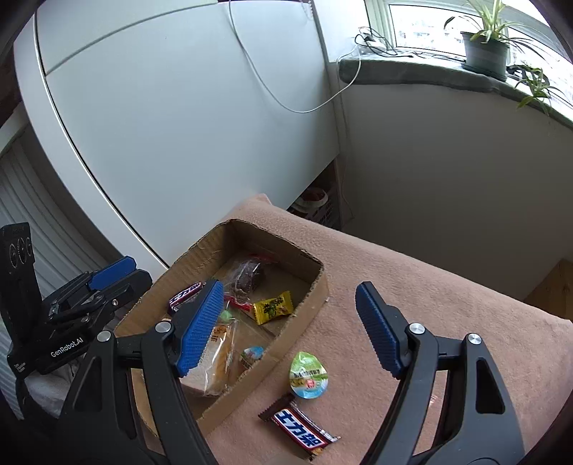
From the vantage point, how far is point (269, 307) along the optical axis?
0.779 feet

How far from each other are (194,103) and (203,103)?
0.055 ft

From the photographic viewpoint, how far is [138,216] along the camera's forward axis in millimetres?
276

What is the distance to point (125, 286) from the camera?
0.127 metres

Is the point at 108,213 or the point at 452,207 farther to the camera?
the point at 452,207

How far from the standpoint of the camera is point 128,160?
23.8 cm

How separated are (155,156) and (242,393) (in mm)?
320

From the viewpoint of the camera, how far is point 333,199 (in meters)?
0.812

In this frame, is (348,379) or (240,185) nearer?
(348,379)

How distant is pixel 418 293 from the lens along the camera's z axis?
0.701 ft

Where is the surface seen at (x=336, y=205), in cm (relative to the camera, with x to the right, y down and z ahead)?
(19.3, -7.9, 85.0)

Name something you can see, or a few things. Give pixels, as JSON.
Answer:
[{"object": "chocolate bar", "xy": [299, 431]}]

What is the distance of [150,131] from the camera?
249 millimetres

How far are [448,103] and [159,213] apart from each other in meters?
0.652

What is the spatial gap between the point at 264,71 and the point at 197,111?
17.5 centimetres

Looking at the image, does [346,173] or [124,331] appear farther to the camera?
[346,173]

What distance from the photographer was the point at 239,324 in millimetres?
239

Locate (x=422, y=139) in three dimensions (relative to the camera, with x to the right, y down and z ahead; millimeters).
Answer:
(363, -232, 479)
